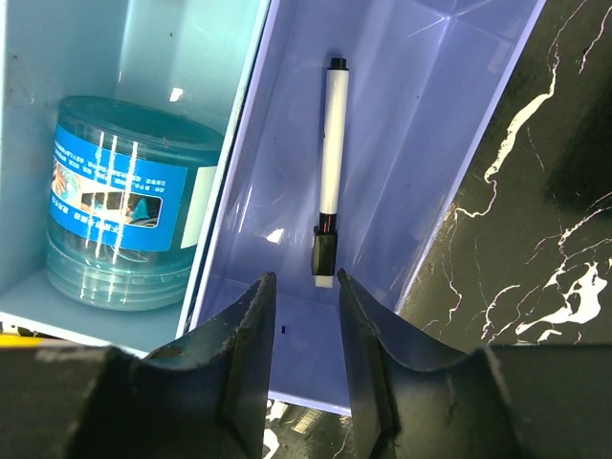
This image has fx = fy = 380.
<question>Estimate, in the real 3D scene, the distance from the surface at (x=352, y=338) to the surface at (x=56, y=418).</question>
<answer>8.6 centimetres.</answer>
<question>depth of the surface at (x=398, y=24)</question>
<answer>16.7 centimetres.</answer>
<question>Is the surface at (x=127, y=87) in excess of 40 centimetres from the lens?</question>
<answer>No.</answer>
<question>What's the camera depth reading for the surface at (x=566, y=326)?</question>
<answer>22.4 centimetres.</answer>
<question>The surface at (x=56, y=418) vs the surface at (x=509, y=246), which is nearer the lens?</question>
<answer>The surface at (x=56, y=418).</answer>
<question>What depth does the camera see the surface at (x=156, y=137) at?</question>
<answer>13.3 centimetres.</answer>
